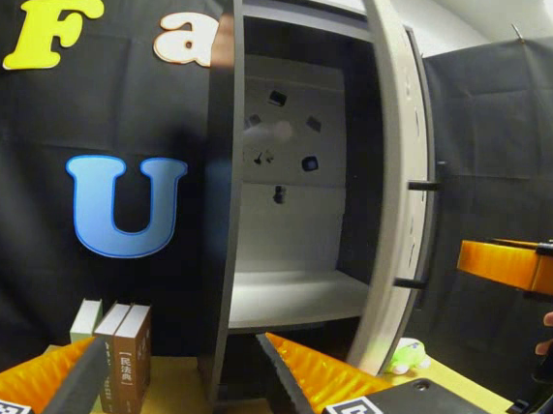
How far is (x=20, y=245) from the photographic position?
62.0 cm

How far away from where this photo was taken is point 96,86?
26.89 inches

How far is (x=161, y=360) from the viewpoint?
0.752 m

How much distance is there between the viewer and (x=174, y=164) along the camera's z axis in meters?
0.810

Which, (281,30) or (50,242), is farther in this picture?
(50,242)

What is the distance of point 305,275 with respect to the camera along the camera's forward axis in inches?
31.14

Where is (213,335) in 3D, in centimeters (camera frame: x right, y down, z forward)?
(-9.3, 25.0, 48.2)

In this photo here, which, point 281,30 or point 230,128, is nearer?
point 230,128

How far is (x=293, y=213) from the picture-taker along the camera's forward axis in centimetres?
81.3

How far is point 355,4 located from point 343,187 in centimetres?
97.6

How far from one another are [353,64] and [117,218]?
0.809m

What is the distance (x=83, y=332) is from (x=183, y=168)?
1.819 ft

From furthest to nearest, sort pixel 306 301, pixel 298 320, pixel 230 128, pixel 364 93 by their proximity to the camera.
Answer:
pixel 364 93
pixel 306 301
pixel 298 320
pixel 230 128

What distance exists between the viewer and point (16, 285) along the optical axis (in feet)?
2.037

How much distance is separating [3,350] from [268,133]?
1.119 metres

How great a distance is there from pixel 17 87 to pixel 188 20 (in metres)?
0.578

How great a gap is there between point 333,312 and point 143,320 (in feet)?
1.203

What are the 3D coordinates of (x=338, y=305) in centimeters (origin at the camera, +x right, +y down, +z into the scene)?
(13.3, 21.6, 58.3)

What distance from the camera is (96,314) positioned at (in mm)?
506

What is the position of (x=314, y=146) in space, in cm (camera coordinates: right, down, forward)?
(10.8, -18.1, 82.7)

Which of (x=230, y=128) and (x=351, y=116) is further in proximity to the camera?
(x=351, y=116)

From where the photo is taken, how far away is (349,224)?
0.830 metres

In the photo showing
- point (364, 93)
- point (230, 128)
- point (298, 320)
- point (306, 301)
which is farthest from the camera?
point (364, 93)
